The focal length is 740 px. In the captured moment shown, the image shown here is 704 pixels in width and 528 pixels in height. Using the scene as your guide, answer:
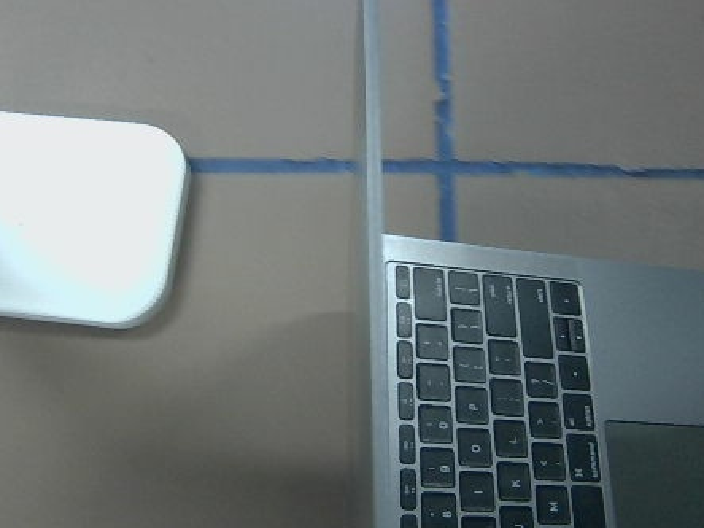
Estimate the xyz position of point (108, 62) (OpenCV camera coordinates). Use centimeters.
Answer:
(-15.8, -13.1, 47.2)

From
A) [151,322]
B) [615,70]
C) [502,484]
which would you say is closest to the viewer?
[502,484]

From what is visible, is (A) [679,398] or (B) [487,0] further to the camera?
(B) [487,0]

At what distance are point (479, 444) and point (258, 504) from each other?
0.119 m

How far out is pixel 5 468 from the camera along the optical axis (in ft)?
1.288

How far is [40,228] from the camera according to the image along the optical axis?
420 millimetres

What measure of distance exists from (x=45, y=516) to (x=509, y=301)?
26.7cm

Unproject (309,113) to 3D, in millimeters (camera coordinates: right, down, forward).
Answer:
(-27, -94, 459)

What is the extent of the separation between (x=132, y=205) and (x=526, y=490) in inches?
10.29

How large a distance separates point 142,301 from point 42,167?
105 mm

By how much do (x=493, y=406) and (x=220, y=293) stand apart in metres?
0.164

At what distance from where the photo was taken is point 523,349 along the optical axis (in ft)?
1.232

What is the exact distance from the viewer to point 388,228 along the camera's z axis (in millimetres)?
428

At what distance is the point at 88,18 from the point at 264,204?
18.5 centimetres

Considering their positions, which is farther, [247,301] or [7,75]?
[7,75]

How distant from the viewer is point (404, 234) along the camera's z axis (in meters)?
0.426

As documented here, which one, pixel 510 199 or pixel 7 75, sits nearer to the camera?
pixel 510 199

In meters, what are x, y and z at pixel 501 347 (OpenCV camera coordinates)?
(0.074, 0.041, 0.373)

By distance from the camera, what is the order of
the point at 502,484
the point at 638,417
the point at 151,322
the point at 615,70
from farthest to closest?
the point at 615,70 > the point at 151,322 > the point at 638,417 > the point at 502,484

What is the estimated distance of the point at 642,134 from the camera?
1.483 ft

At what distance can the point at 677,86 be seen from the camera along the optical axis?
0.462 metres

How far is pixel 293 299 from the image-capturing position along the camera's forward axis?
1.376 ft

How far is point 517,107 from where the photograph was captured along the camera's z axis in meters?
0.459
